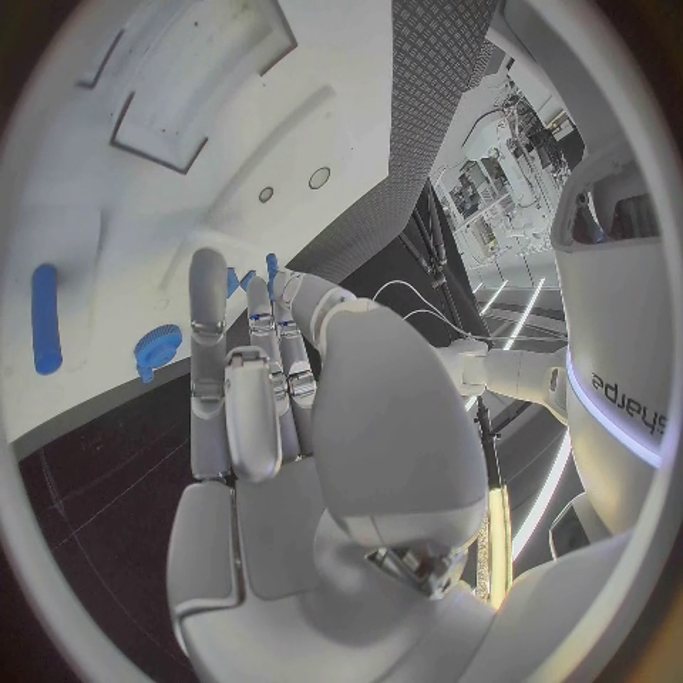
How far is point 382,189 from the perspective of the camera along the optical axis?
0.789 ft

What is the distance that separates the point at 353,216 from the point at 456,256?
1.276m

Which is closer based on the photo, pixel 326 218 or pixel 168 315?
pixel 168 315

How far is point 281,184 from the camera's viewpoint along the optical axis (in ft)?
0.408

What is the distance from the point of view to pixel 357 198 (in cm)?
22.5

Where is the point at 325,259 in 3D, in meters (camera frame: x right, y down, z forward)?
(-0.018, -0.124, 0.357)

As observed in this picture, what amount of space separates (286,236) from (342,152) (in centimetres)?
9.3

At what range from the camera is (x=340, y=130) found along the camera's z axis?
0.111 meters

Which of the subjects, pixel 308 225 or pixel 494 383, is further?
pixel 494 383

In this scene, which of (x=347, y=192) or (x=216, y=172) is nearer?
(x=216, y=172)

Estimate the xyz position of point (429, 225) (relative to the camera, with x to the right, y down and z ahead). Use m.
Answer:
(0.337, -0.327, 0.587)

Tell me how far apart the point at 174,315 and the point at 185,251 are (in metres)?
0.079

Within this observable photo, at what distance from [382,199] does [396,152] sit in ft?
0.317

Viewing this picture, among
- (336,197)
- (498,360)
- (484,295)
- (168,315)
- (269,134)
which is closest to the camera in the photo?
(269,134)

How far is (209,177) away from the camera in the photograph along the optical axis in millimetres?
82

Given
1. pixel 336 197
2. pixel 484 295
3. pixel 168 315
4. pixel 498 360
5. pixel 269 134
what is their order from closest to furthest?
pixel 269 134 → pixel 168 315 → pixel 336 197 → pixel 498 360 → pixel 484 295

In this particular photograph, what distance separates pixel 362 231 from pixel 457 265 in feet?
3.937

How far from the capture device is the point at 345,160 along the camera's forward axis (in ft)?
0.472

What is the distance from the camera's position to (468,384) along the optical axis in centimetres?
39.0

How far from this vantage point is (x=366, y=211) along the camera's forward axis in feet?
0.910

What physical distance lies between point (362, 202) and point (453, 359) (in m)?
0.338

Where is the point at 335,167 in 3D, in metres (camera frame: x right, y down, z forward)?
(0.001, -0.125, 0.146)

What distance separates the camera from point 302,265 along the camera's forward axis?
1.005 feet
